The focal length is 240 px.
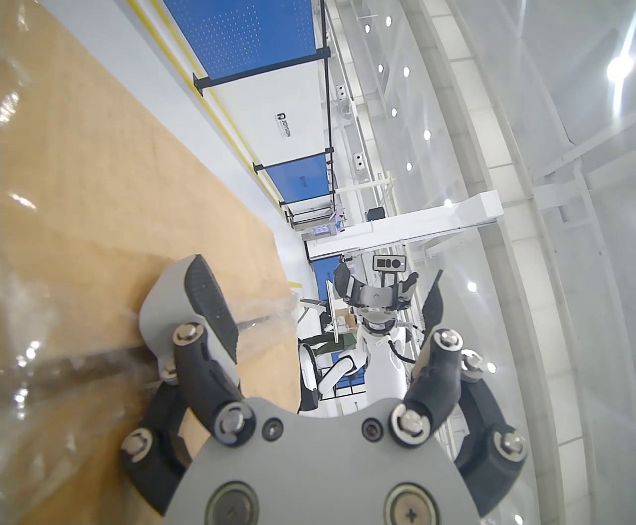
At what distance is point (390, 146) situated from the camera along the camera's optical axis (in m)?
8.302

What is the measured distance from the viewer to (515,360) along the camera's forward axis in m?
6.926

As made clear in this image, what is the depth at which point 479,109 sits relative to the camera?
674.8cm

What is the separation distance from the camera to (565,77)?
462.0 centimetres

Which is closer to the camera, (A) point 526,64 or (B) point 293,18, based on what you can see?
(B) point 293,18

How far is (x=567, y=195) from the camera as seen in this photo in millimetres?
5927

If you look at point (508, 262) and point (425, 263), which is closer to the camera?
point (508, 262)

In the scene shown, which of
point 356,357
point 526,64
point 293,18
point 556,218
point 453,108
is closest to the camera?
point 293,18

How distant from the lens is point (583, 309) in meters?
5.577

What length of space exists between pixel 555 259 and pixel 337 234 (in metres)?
6.194

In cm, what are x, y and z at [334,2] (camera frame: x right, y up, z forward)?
(30.7, 902.3, 760.1)

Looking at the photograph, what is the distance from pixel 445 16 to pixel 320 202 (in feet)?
25.481

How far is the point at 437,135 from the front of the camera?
7.787 meters

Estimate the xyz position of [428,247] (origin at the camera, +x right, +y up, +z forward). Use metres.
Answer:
(3.928, 0.555, 8.980)

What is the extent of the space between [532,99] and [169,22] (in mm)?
8334

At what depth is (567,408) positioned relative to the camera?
17.866ft

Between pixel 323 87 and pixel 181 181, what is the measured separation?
2.740 m

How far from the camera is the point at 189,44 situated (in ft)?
5.689

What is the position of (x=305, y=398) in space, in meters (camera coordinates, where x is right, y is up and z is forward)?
(-0.208, -1.488, 2.548)

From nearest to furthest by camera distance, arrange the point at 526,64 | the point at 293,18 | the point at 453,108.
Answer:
the point at 293,18 < the point at 526,64 < the point at 453,108

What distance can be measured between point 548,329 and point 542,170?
4392 millimetres

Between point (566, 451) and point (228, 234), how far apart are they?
30.582ft

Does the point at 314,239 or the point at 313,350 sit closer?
the point at 313,350
